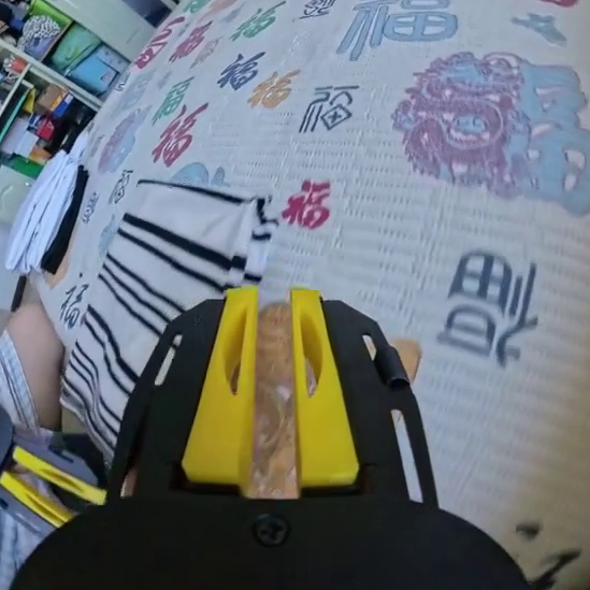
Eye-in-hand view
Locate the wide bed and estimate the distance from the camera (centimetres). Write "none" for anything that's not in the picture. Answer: 511,225, 17.7 cm
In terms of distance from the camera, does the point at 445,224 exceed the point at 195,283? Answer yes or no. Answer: no
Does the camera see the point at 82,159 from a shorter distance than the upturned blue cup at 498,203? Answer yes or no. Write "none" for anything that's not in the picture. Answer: none
